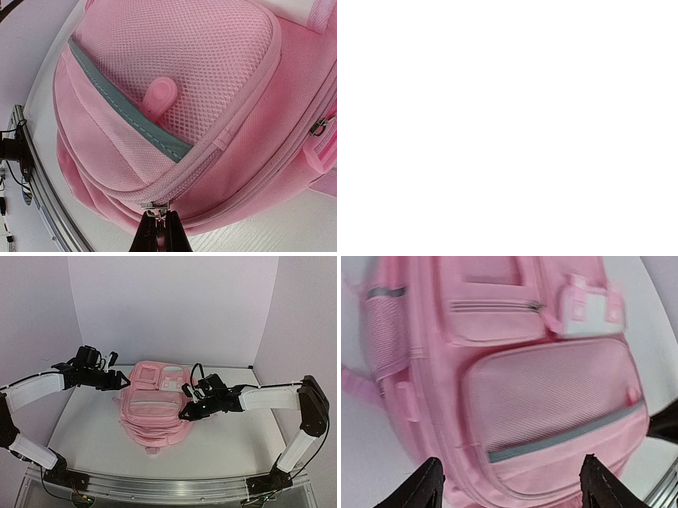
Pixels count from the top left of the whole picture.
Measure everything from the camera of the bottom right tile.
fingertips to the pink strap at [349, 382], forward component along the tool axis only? Looks like 12 centimetres.
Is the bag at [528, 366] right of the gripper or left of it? From what I can see, right.
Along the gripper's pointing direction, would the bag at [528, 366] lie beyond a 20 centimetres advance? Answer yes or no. No.
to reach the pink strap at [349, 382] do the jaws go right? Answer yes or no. No.
